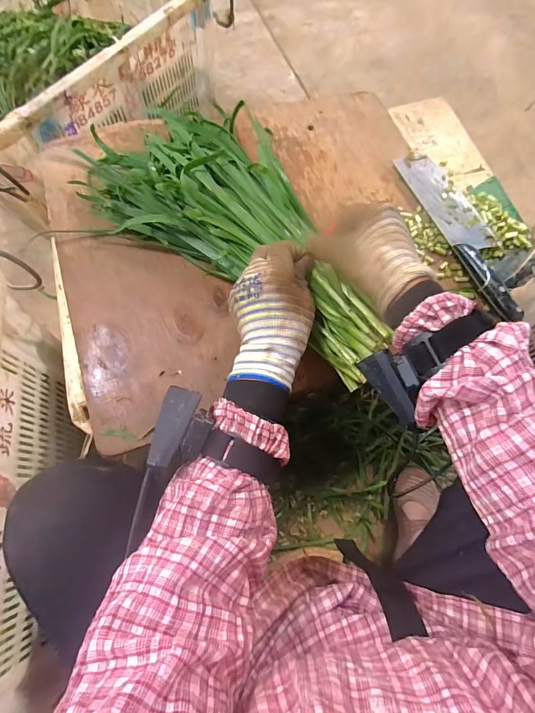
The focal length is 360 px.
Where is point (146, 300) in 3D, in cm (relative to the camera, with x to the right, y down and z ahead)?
(-15.3, -7.1, 45.8)

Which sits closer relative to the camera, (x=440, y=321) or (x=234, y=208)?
(x=440, y=321)

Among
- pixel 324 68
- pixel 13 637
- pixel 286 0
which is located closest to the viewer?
pixel 13 637

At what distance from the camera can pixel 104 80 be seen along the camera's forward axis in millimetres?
688

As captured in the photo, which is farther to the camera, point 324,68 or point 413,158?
point 324,68

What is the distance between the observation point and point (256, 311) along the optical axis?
1.103 ft

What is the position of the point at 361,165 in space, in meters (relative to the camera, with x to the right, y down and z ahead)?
(0.138, -0.279, 0.527)

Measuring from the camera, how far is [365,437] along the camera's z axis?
73.2 cm

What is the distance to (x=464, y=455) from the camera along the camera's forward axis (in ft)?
0.85

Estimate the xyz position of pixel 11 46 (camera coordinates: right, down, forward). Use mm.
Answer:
(-529, -643, 747)

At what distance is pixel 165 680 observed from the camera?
0.625 feet

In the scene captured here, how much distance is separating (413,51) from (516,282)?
1.17m

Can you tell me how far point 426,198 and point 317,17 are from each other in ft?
3.95

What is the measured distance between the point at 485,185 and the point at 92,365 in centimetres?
59.6

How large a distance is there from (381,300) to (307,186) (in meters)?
0.29

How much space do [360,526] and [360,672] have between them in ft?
1.69

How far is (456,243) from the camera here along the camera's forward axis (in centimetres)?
46.8

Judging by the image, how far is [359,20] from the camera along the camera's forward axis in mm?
1261

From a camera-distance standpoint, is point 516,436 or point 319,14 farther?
point 319,14

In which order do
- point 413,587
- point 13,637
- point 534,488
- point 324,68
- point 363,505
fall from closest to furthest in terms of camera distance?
point 534,488 < point 413,587 < point 13,637 < point 363,505 < point 324,68

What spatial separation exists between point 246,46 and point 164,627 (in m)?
1.55

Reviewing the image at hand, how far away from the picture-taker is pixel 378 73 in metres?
1.16

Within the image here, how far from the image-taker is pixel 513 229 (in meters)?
0.49
